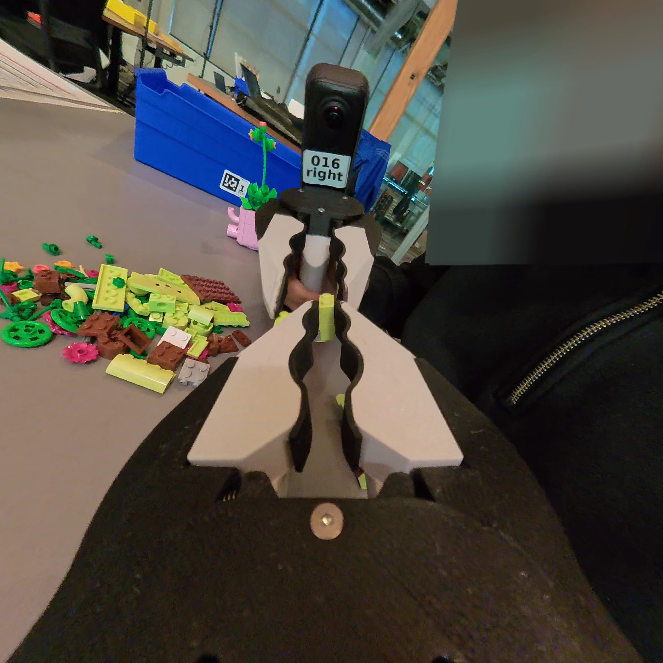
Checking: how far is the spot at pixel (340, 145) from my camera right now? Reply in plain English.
Looking through the camera, the spot at pixel (340, 145) is about 21.9 centimeters away.
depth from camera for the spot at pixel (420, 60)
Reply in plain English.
The estimated depth of the spot at pixel (420, 60) from the camera is 221.6 centimeters.
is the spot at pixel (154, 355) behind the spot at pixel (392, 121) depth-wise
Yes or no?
no
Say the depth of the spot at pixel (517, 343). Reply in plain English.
The camera's distance to the spot at pixel (517, 343) comes out to 21.2 centimeters.
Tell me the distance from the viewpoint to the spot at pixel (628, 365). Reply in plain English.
The spot at pixel (628, 365) sits 15.5 centimeters from the camera.
